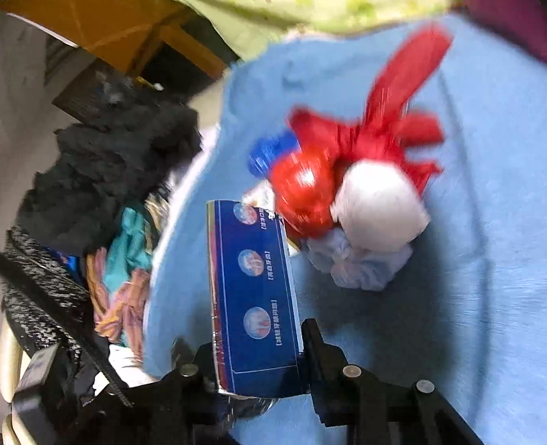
<question>Measured from the camera, is the spot at (344, 184) farther than the spot at (102, 235)?</question>
<answer>no</answer>
<question>Work out whether the spot at (76, 153) or the spot at (436, 300) is the more distant one.</question>
<answer>the spot at (76, 153)</answer>
<question>Compared with the spot at (155, 58), is the spot at (245, 336) closer to the camera?</question>
<answer>yes</answer>
